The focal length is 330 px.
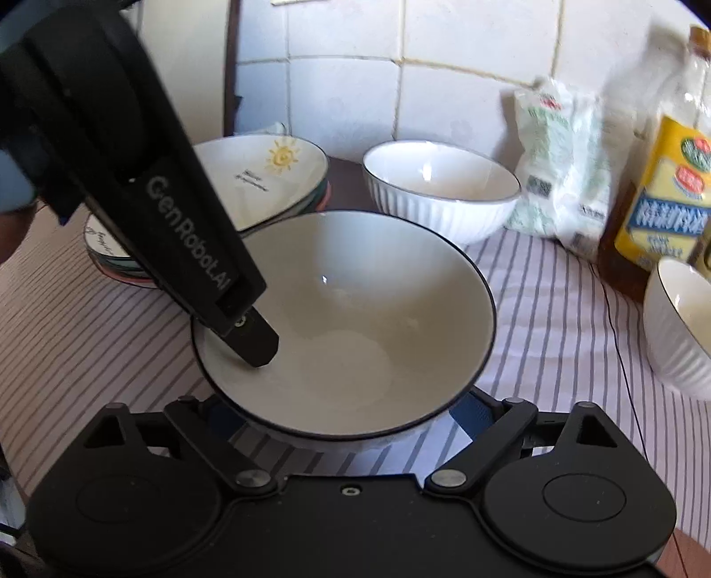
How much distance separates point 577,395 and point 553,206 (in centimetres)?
15.8

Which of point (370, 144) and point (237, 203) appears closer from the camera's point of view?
point (237, 203)

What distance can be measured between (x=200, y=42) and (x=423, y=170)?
357mm

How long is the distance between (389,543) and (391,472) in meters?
0.097

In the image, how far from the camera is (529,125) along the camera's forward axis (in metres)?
0.224

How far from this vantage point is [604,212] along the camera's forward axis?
0.216 metres

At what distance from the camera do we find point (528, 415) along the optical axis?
0.080m

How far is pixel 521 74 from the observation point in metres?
0.217

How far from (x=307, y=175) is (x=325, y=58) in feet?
0.628

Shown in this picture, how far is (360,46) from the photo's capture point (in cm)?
27.4

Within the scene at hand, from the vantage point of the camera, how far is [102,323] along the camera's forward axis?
185 millimetres

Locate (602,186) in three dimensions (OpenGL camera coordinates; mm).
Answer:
(216, 105, -210)

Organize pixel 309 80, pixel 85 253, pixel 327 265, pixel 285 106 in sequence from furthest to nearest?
pixel 285 106, pixel 309 80, pixel 85 253, pixel 327 265

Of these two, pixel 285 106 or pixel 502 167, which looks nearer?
pixel 502 167

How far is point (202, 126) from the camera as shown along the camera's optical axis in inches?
14.69

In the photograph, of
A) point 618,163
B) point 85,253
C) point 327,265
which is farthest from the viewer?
point 85,253

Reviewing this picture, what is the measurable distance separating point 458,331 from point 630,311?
0.205 meters

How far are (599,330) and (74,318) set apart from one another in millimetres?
389

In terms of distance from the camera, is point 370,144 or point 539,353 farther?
point 370,144

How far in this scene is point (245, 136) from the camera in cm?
28.8

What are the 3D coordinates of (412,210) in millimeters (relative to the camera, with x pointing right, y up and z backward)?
(38, 60, -196)

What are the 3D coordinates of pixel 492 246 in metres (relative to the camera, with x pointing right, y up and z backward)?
(0.116, 0.051, -0.253)

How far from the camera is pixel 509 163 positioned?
281mm
